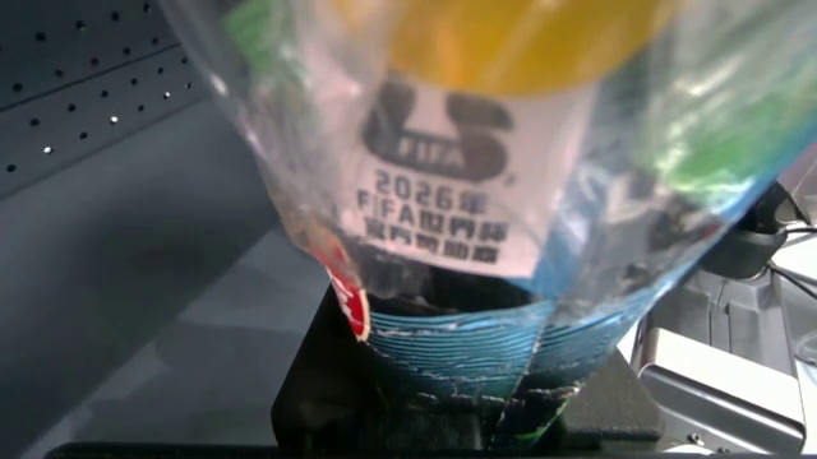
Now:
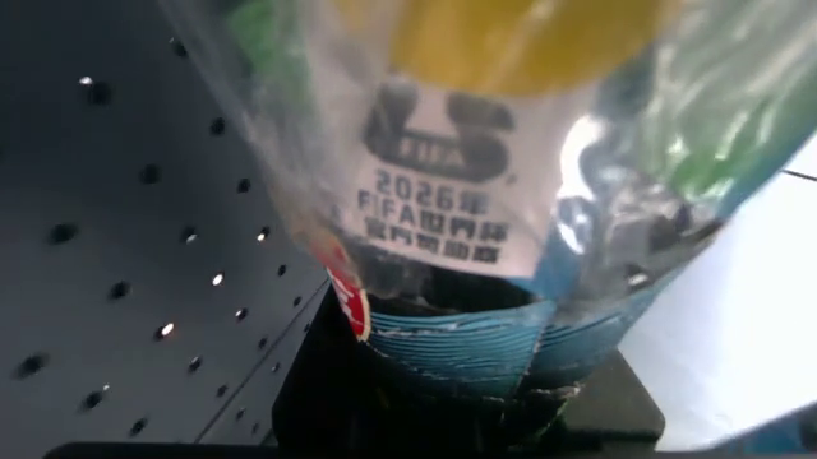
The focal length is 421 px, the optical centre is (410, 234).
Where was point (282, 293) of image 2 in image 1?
[81, 48]
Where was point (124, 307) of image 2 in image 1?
out of view
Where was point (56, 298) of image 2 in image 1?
out of view
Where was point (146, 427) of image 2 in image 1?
out of view
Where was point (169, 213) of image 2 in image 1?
out of view
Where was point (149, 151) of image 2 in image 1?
out of view
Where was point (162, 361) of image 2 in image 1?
out of view
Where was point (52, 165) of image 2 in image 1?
out of view
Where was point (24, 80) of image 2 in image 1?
out of view
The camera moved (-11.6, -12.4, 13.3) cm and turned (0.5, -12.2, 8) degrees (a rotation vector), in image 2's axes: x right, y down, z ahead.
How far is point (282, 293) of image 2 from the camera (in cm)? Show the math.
Match in image 1: (81, 48)
Lens distortion: small
Corrected for the turn = (81, 48) rotated by (-0.5, 12.2, -8) degrees = (189, 112)
Parallax in y = 112 - 293 = -181 px
Pixels from centre = 112 - 234 = -122 px
Depth = (focal length * move down - pixels from centre * move ahead) / parallax = (421 * (-12.4) - (-122) * 13.3) / (-181) = (-5220.4 - (-1622.6)) / (-181) = -3597.8 / (-181) = 19.9 cm
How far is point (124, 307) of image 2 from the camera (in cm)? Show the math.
Match in image 1: out of view, so can't triangulate
Estimated depth: about 12.0 cm
